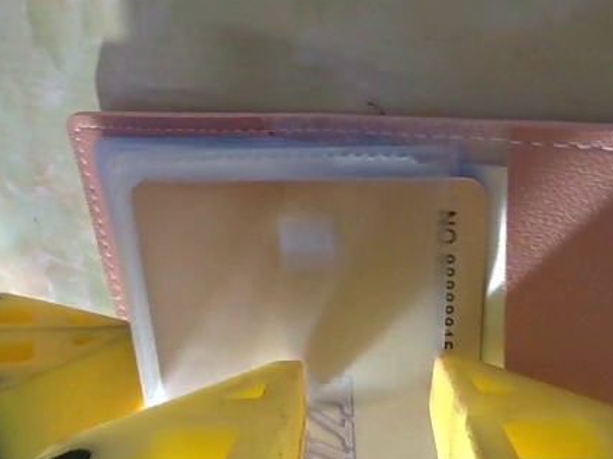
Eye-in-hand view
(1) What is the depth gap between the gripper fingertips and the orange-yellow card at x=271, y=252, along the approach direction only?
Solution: 1.5 centimeters
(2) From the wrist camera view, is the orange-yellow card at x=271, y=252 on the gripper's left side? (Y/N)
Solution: Y
